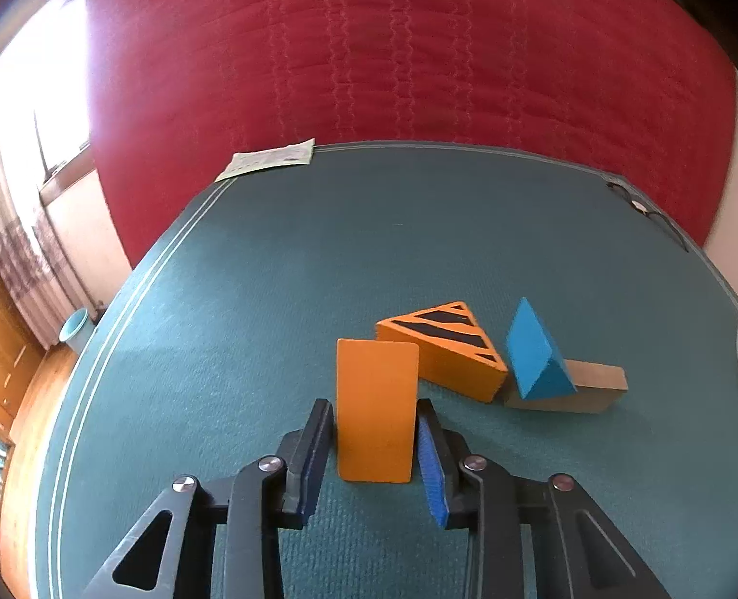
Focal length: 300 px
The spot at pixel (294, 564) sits 7.7cm from the camera.
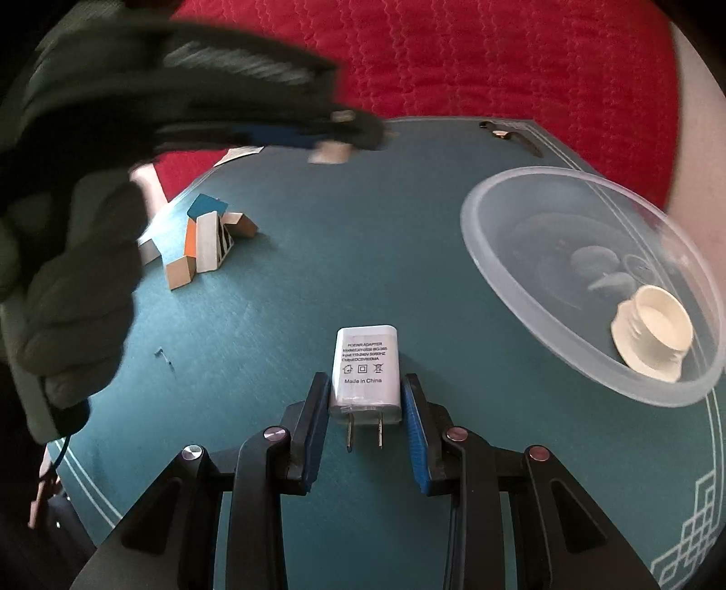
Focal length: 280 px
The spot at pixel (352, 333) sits 13.1cm from the camera.
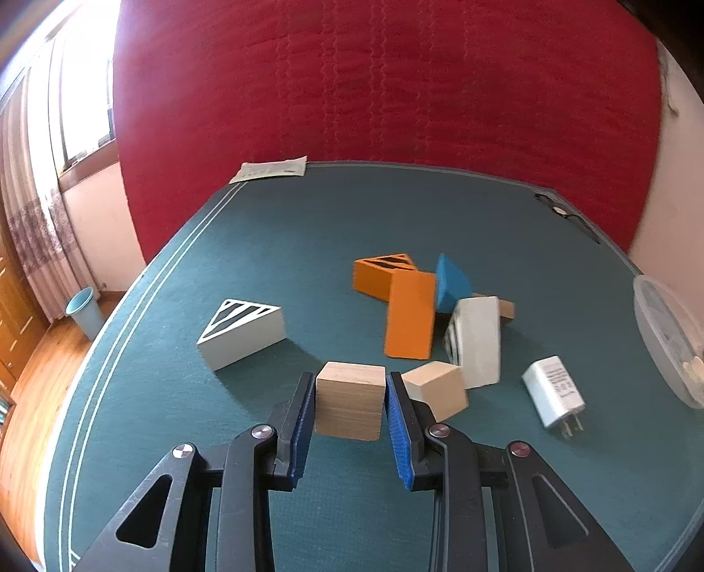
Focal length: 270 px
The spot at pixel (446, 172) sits 49.8cm from the camera.
